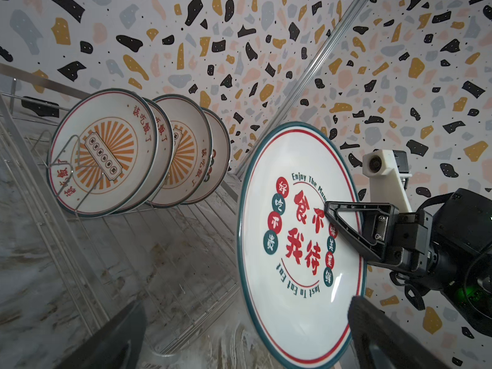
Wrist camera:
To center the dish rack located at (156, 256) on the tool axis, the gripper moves 14.7 cm to the left and 15.5 cm down.
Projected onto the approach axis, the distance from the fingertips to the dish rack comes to 20.7 cm.
